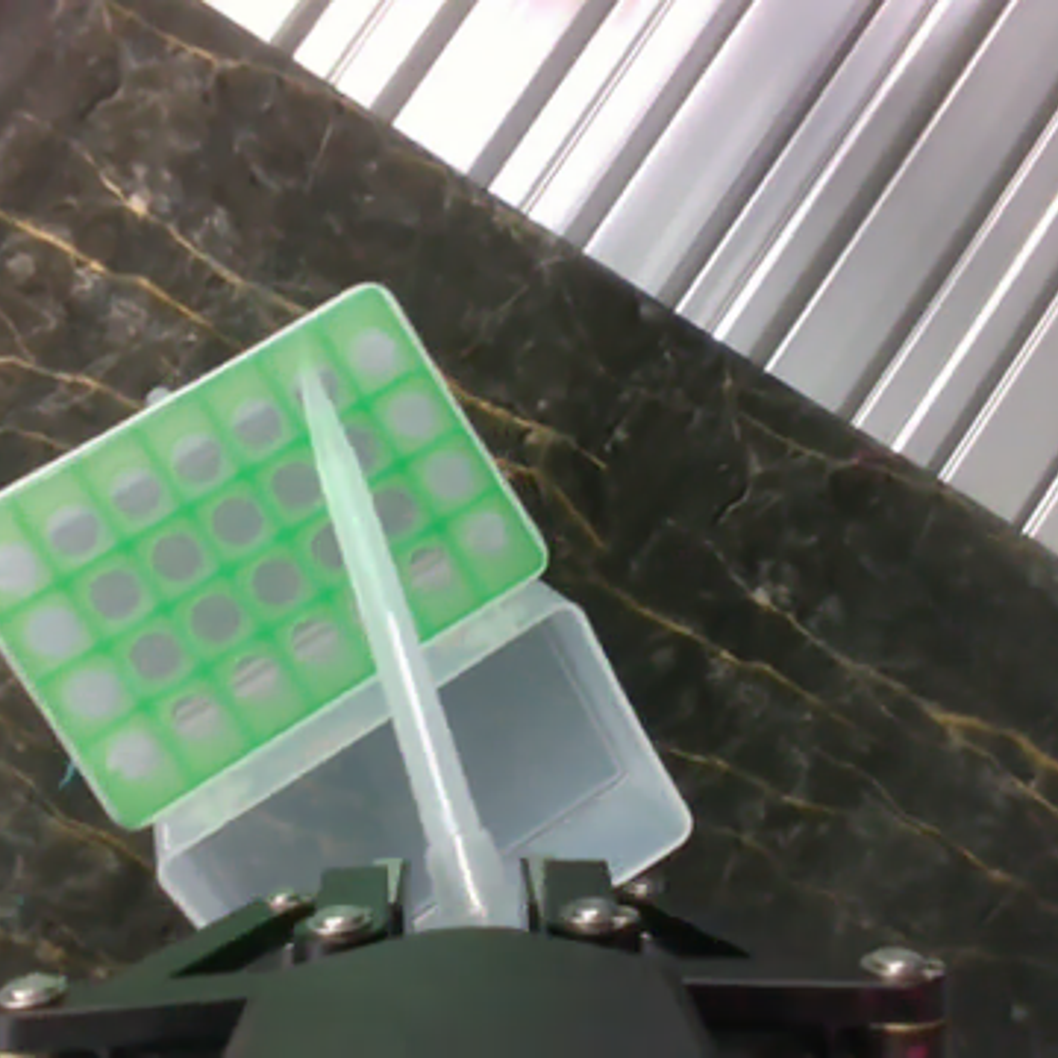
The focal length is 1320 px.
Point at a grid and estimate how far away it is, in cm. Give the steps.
Position in the image: (145, 568)
Edge pixels: (27, 686), (458, 411)
Span in the image = √((458 − 27)² + (686 − 411)²) = 511 px
True span ≈ 12.2 cm
Distance from the camera = focal length × true span / span in the image = 1320 × 12.2 / 511 = 31.5 cm
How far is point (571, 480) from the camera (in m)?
0.471
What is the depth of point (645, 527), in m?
0.475
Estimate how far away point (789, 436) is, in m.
0.484
